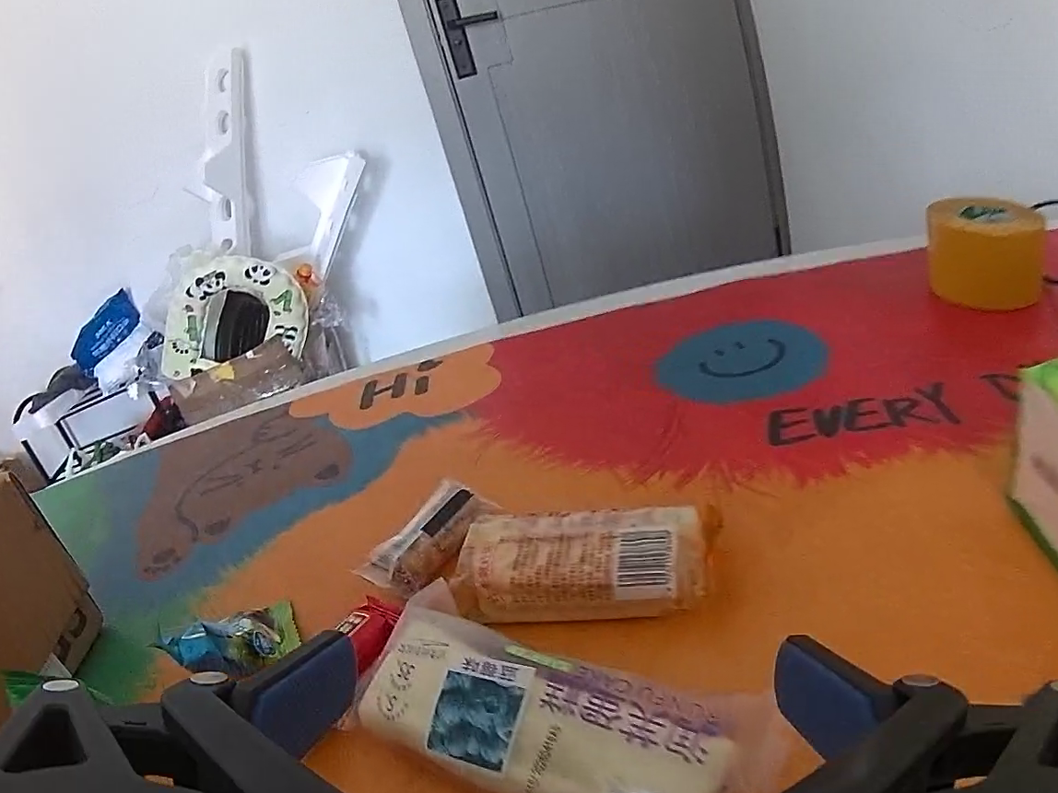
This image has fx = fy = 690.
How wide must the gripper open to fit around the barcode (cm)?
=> I'd put it at 1.9 cm.
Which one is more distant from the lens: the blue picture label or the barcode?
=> It would be the barcode.
